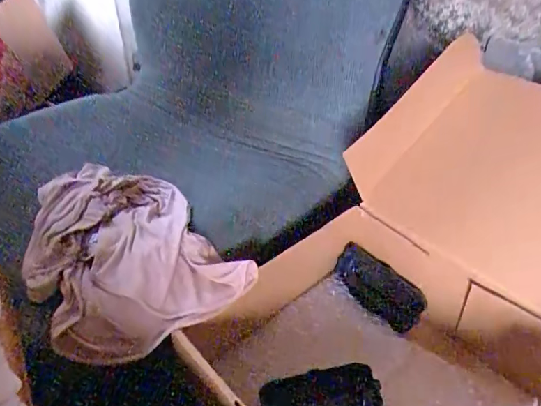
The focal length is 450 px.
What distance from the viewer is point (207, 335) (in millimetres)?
464

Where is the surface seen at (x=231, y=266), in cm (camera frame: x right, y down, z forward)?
(-3.8, 6.1, 42.9)

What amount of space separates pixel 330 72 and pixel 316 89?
8.2cm

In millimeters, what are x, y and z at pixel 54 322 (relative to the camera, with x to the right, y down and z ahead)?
(-185, 102, 382)

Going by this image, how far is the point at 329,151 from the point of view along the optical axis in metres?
0.60

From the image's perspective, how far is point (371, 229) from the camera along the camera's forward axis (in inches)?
20.27

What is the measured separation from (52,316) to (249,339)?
19.0cm

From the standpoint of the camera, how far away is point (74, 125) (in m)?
0.82

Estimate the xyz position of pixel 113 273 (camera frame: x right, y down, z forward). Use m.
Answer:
(-0.145, 0.065, 0.412)

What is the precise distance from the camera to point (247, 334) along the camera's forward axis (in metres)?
0.47

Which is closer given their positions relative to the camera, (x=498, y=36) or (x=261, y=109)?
(x=261, y=109)

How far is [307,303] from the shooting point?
520 millimetres

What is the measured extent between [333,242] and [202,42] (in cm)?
27.1

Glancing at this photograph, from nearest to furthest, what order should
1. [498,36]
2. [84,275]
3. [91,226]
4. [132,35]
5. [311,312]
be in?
1. [84,275]
2. [91,226]
3. [311,312]
4. [498,36]
5. [132,35]

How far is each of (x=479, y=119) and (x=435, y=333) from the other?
0.29 meters

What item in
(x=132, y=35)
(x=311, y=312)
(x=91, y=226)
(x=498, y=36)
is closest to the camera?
(x=91, y=226)

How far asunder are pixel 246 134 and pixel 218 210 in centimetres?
23.8

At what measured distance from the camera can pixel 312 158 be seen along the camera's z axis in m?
0.62

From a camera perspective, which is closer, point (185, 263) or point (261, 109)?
point (185, 263)

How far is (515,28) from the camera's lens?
27.65 inches

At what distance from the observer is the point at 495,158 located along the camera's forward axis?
0.62 meters

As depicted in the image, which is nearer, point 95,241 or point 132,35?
point 95,241

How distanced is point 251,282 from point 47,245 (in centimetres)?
19.6
